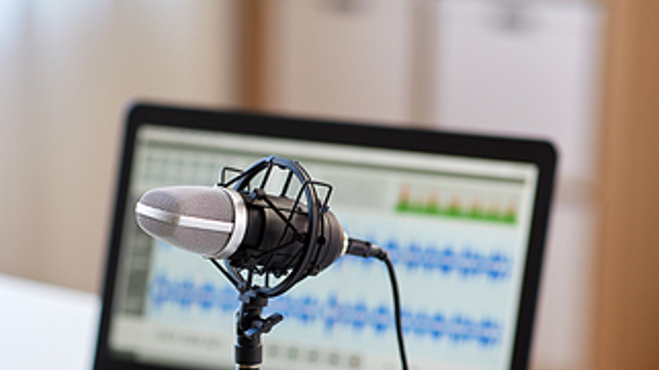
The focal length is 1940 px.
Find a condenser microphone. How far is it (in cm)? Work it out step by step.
Pixel: (238, 227)
Opposite edges: (136, 209), (344, 246)
Apparent span = sqrt((344 - 136)^2 + (246 - 209)^2) = 211 px
True span ≈ 12.9 cm
Distance from the camera = focal length * true span / apparent span = 1940 * 12.9 / 211 = 118.6 cm
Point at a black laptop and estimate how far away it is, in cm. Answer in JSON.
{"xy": [316, 342], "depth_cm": 155.5}
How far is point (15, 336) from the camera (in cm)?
183.9
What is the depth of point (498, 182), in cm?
149.1
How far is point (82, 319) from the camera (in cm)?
189.0
